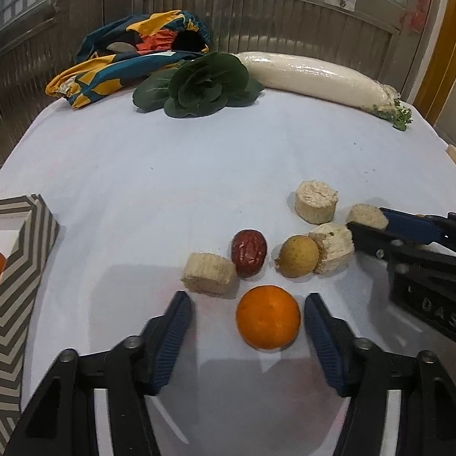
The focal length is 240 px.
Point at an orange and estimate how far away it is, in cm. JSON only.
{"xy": [267, 313], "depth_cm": 10.1}
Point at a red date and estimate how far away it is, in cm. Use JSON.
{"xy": [248, 249], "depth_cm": 13.1}
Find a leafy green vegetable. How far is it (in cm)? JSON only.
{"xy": [212, 82], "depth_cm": 25.6}
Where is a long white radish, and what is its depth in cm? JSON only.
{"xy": [310, 77], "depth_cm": 29.3}
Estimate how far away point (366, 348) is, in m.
0.07
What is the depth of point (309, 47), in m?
0.41
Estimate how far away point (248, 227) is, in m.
0.16
